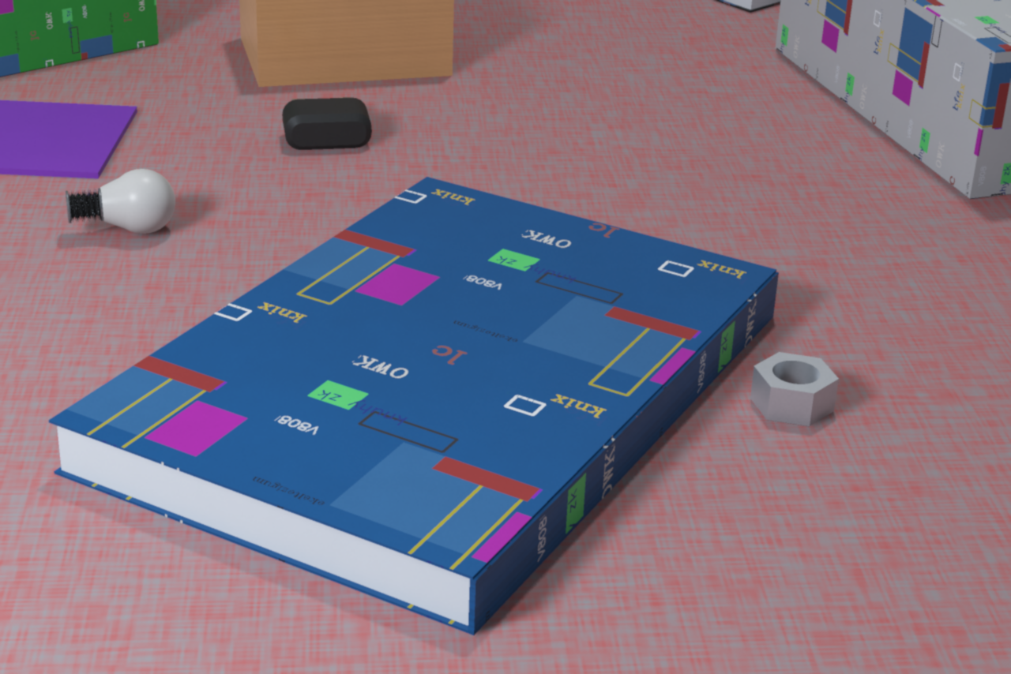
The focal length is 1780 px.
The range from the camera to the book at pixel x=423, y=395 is 58.9 cm.
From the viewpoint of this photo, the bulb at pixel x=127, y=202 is 71.8 cm away.
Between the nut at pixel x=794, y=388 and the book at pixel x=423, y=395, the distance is 12.9 cm.
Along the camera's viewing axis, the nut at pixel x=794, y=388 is 61.5 cm out.
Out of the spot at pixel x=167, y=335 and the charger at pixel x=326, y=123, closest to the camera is the spot at pixel x=167, y=335.
